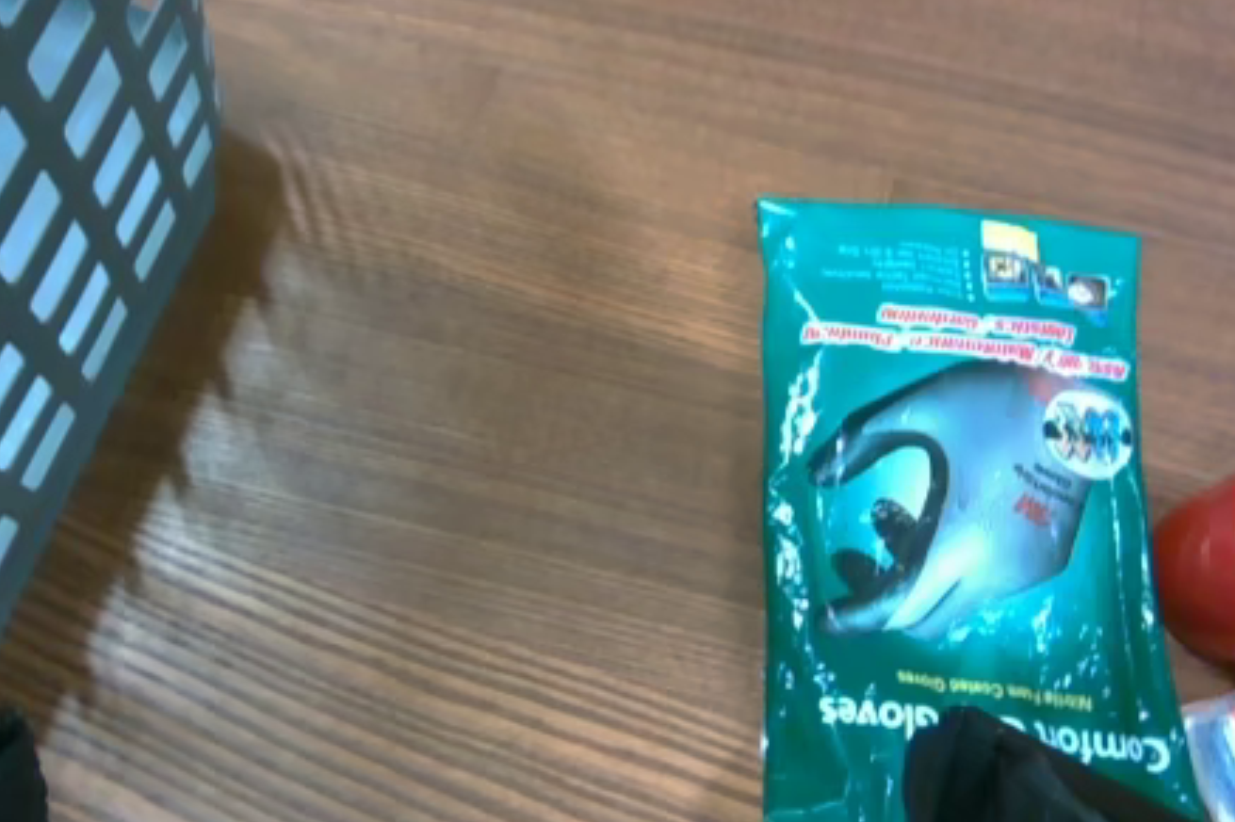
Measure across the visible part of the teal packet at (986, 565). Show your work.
True size ≈ 12.4 cm
Edge pixels: (770, 568), (1149, 564)
Size in the image = √((1149 - 770)² + (568 - 564)²) = 379 px
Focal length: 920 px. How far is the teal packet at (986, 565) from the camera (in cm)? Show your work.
Distance from the camera = focal length · true size / size in the image = 920 · 12.4 / 379 = 30.1 cm
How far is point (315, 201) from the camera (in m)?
0.354
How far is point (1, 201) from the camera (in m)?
0.199
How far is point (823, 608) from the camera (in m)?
0.291
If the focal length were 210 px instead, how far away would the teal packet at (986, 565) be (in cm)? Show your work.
Distance from the camera = focal length · true size / size in the image = 210 · 12.4 / 379 = 6.9 cm
